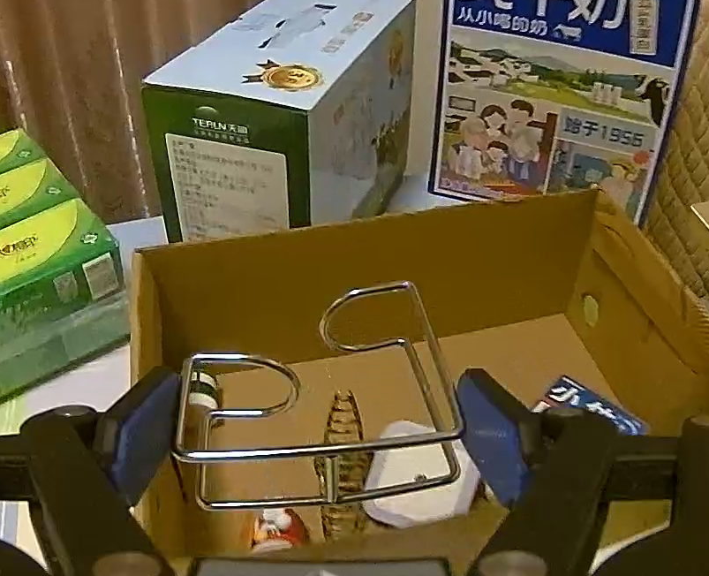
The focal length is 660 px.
is the point at (615, 95) more distant from the lens than the point at (266, 477)
yes
Give me the depth of the point at (324, 215). No need to be exact.
The depth is 466 millimetres.
Which is the more distant of the point at (2, 229) and the point at (511, 133)?
The more distant is the point at (511, 133).
Tell me the distance between the point at (609, 332) and the point at (511, 133). No need to be exact.
It's about 221 millimetres.
